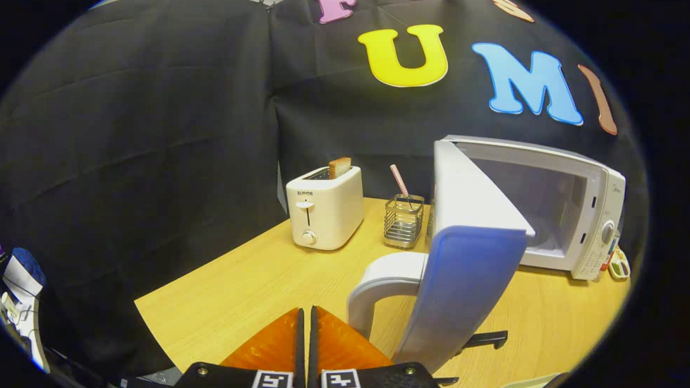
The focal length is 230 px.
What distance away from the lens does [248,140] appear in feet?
2.733

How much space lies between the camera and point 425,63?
61.6 centimetres

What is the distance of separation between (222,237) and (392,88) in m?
0.876

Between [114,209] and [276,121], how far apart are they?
75.0cm

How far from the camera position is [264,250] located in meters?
0.517

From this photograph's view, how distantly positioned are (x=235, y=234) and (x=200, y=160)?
363 millimetres

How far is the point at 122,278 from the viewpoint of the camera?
1.404 ft

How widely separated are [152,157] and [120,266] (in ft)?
1.383

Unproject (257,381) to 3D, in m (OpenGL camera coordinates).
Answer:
(-0.027, -0.073, -0.049)

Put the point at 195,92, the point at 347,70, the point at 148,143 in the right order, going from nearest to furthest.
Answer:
the point at 148,143 → the point at 195,92 → the point at 347,70

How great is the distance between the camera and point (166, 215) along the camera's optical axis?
587 millimetres

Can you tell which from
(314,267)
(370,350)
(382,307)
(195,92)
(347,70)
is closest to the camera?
(370,350)

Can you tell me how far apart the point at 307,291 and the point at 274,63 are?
41.20 inches

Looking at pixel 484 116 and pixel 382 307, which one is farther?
pixel 484 116

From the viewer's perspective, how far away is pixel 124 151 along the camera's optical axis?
44.2 centimetres

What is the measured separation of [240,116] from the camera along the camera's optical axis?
0.788m

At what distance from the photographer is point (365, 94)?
754 mm

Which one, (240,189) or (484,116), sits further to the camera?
(240,189)

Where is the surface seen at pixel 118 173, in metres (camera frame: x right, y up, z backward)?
(-0.654, 0.102, -0.434)

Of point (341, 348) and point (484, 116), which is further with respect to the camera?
point (484, 116)

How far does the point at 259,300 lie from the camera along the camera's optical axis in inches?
13.02

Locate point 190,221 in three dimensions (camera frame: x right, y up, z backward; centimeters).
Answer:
(-52.9, -9.8, -66.1)

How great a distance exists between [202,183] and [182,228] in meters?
0.192
